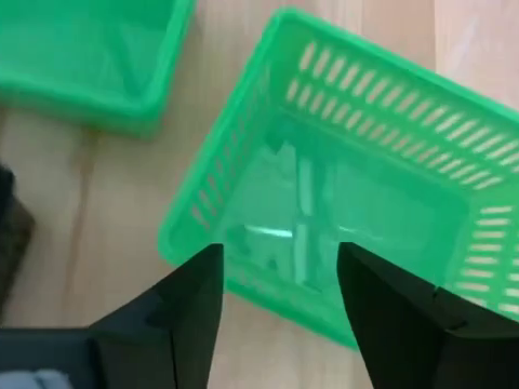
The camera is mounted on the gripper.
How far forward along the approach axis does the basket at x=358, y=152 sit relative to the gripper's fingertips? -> Approx. 0.090m.
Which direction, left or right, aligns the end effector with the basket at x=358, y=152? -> Right.
